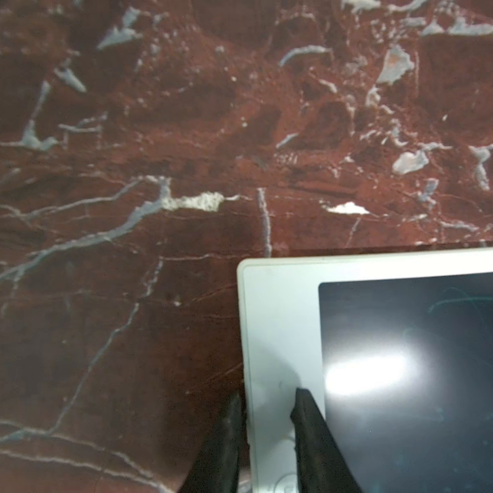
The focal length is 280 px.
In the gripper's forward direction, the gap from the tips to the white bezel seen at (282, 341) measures 8 mm.
